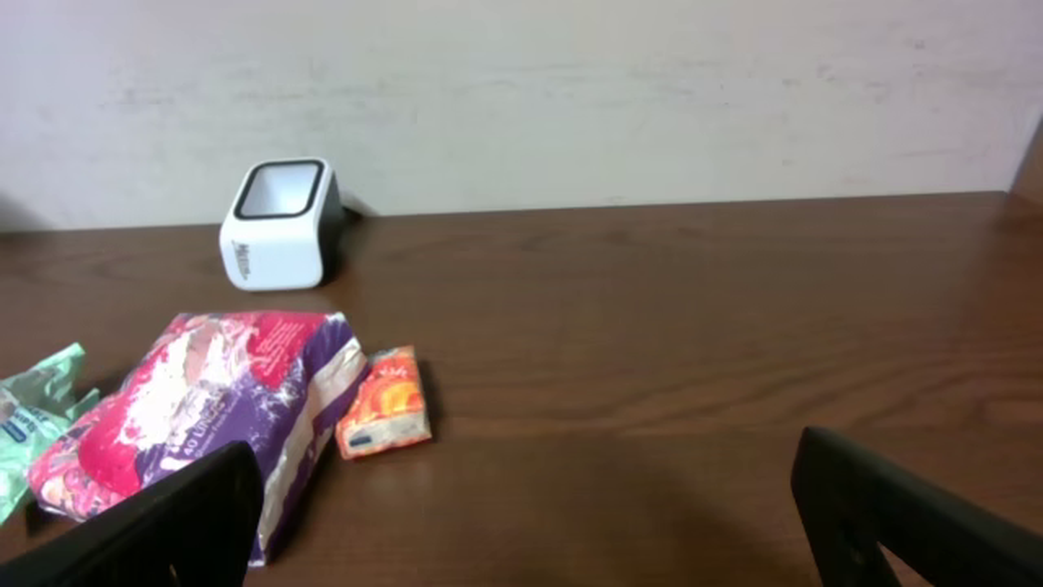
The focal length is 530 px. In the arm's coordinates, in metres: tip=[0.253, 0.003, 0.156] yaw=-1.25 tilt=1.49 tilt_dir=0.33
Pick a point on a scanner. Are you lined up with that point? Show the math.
Scanner: pixel (279, 224)
Going straight down, the gripper lands: below the image
Error right in the image ≈ -0.213 m
Error up in the image ≈ 0.357 m
Image right, in the arm's axes = (cos(yaw), sin(yaw)) = (cos(-1.25), sin(-1.25)) = (0.315, -0.949)
Image up, in the arm's axes = (-sin(yaw), cos(yaw)) = (0.949, 0.315)
Move = error right · image right + error up · image up = -0.213 · (0.315, -0.949) + 0.357 · (0.949, 0.315) = (0.272, 0.315) m
Goal = tip + move = (0.253, 0.003) + (0.272, 0.315) = (0.525, 0.318) m
Distance to move = √(0.272² + 0.315²) = 0.416 m
Lined up (within 0.02 m)? 0.416 ≥ 0.02, so no
